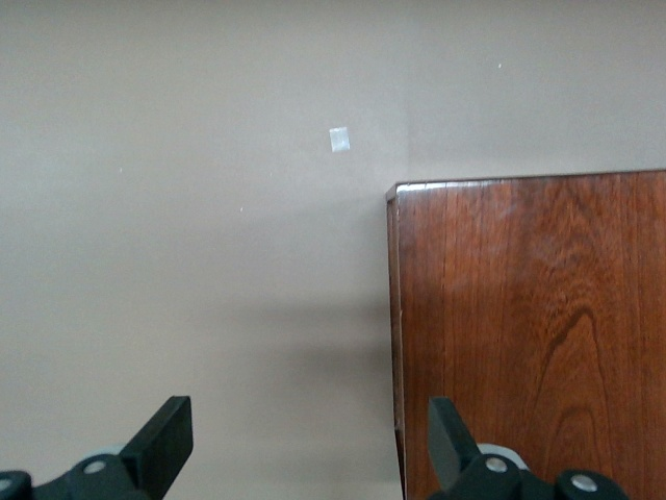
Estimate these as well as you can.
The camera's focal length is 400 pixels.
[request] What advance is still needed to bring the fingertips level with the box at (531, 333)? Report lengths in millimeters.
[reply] 185 millimeters ahead.
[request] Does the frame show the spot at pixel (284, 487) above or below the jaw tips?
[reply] The spot at pixel (284, 487) appears below the jaw tips in the frame.
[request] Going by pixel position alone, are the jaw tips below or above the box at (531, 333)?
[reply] The jaw tips appear below the box at (531, 333) in the camera image.
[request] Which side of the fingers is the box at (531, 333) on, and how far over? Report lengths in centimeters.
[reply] Looks like 18 centimeters right.
